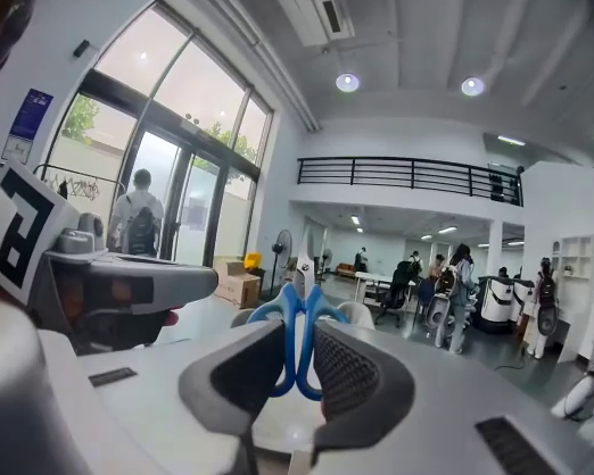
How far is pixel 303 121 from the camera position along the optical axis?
4.350 m

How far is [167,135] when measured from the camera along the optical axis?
1.848m

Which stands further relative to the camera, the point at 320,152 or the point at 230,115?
the point at 320,152

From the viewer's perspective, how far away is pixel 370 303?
364.9 cm

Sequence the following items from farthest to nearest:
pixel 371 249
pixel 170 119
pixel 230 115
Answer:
pixel 371 249, pixel 230 115, pixel 170 119

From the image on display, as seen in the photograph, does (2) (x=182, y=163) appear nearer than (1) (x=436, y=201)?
Yes

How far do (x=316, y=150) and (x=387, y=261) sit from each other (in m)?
5.262

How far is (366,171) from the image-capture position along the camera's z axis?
3.905 m

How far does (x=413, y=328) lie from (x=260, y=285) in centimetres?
281.8

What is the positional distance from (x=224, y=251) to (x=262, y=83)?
363.8 cm

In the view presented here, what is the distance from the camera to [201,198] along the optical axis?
2.612 metres

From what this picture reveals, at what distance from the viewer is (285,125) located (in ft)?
12.737

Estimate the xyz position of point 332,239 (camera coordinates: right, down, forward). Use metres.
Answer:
(1.652, 0.078, 7.754)

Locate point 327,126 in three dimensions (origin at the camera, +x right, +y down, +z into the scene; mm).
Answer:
(873, -3285, 4491)

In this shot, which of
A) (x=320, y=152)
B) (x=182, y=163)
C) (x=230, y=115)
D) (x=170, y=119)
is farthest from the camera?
(x=320, y=152)

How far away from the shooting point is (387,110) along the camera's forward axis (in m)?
3.689

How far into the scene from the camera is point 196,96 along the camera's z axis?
212.2cm

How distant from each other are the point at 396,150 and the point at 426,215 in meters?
1.857

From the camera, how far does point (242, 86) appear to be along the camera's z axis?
2856mm

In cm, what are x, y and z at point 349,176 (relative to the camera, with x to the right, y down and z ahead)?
(134.5, -156.0, 411.1)

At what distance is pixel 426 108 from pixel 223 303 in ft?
21.292

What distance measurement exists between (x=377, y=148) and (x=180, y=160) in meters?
4.274

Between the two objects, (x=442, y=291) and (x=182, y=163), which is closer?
(x=442, y=291)
